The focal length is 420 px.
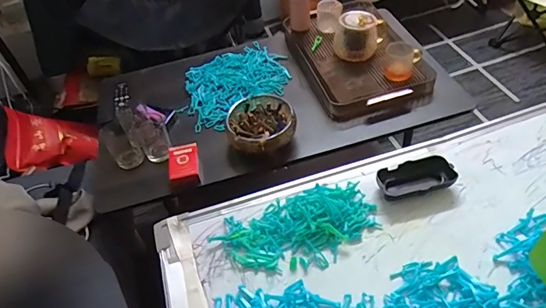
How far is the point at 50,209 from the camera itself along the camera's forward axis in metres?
0.840

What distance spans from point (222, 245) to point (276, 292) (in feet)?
0.318

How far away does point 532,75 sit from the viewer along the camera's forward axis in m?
1.515

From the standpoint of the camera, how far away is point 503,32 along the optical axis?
165.7 cm

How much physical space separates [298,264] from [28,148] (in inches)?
42.76

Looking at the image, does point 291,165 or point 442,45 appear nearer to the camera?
point 291,165

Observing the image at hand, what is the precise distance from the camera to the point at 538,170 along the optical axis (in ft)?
1.999

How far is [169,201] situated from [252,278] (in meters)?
0.337

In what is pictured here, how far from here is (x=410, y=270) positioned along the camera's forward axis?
51.5cm

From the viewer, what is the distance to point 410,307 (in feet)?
1.584

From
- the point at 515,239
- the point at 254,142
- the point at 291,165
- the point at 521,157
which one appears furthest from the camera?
the point at 291,165

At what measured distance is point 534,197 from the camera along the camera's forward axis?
57.3 cm

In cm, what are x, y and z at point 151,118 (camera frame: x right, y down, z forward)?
(-26.0, -7.5, 89.1)

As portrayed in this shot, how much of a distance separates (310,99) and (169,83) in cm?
45.6

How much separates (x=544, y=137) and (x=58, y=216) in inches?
35.09

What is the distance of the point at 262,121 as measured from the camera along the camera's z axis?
833 millimetres

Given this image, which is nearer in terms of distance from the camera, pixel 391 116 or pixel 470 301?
pixel 470 301

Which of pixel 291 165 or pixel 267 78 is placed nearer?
pixel 291 165

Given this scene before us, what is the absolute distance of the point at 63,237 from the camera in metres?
0.823

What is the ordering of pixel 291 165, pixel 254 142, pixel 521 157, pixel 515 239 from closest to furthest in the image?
pixel 515 239 < pixel 521 157 < pixel 254 142 < pixel 291 165

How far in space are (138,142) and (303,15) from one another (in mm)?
517

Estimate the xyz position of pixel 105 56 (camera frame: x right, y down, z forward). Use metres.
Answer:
(-0.697, -0.403, 1.728)

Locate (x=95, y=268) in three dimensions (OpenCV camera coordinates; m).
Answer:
(-0.363, 0.233, 0.852)
